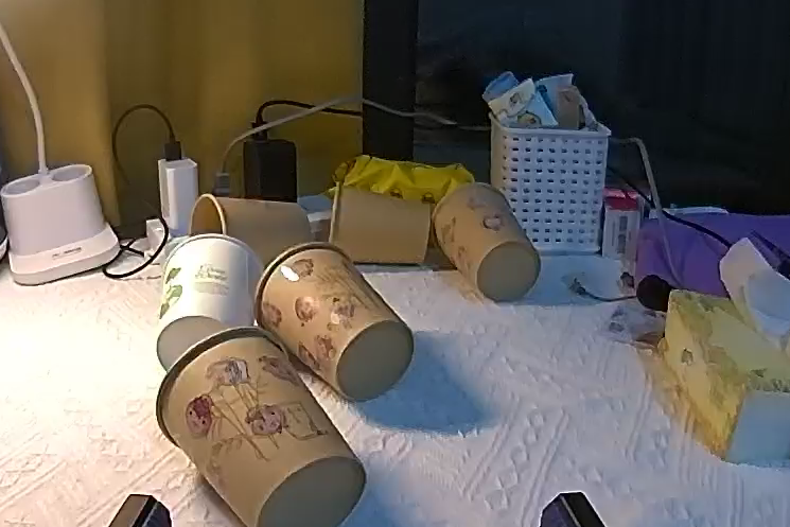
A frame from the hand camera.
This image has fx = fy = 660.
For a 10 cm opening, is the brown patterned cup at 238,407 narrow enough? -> Yes
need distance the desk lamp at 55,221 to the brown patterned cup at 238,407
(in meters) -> 0.381
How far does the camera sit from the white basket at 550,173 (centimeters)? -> 54.0
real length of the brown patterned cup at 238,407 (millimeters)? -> 100
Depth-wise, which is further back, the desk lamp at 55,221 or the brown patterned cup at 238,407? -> desk lamp
